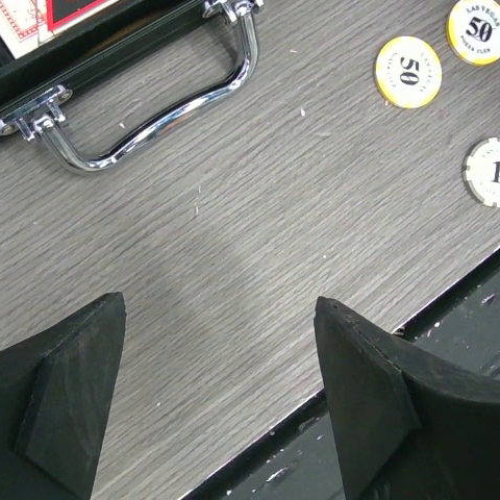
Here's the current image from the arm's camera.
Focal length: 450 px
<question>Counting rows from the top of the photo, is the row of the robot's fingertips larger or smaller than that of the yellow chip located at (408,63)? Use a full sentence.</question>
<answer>The row number is larger for the robot's fingertips.</answer>
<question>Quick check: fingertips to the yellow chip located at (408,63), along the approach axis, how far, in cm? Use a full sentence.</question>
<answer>The axial distance from the jaws to the yellow chip located at (408,63) is 15.8 cm.</answer>
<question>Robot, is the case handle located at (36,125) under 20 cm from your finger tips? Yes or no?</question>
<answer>yes</answer>
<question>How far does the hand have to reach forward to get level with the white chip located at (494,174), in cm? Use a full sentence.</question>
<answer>The white chip located at (494,174) lies ahead of the gripper tips, along the gripper axis, by 11.7 cm.</answer>
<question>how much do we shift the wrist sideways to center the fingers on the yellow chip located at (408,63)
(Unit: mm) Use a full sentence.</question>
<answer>Lining my fingers up with the yellow chip located at (408,63) takes a sideways move of 106 mm right.</answer>
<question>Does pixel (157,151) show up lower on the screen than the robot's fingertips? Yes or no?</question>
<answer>No.</answer>
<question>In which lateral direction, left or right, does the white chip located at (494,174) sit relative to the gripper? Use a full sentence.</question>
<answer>The lateral correction needed for the white chip located at (494,174) is to the right.</answer>
